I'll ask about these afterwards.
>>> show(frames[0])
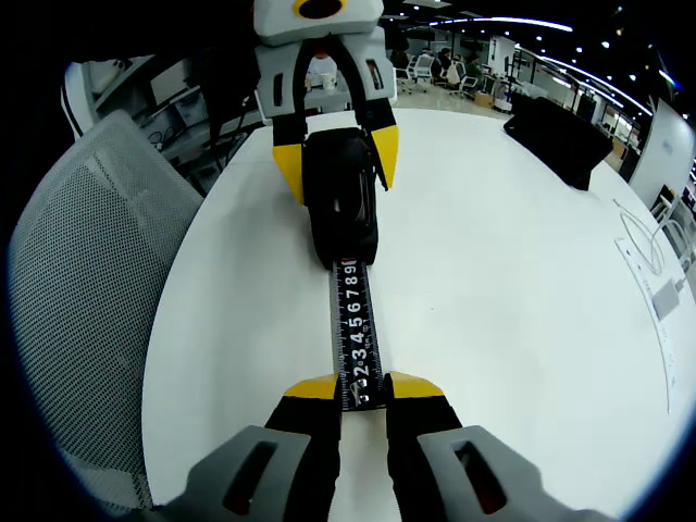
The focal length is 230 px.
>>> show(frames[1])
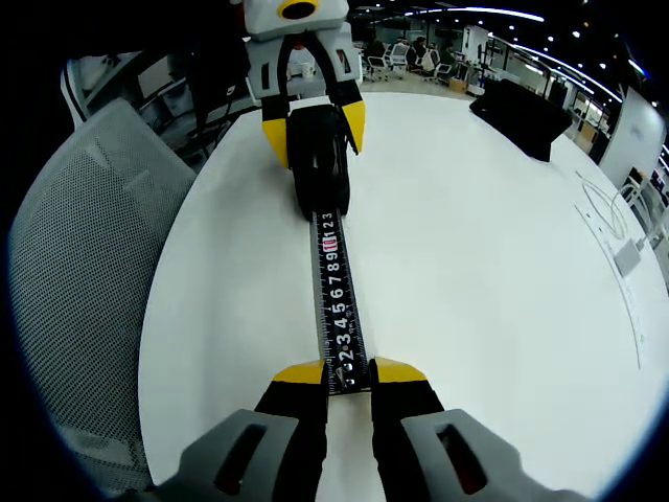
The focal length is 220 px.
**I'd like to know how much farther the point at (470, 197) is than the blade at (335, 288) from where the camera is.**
2.2 inches

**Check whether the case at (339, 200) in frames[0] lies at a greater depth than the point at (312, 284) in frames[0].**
no

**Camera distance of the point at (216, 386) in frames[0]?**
4.7 inches

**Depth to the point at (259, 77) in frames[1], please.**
5.1 inches

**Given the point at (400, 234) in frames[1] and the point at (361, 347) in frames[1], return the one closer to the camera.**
the point at (361, 347) in frames[1]

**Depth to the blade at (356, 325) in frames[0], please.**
5.3 inches

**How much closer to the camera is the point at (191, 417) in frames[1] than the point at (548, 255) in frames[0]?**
2.7 inches

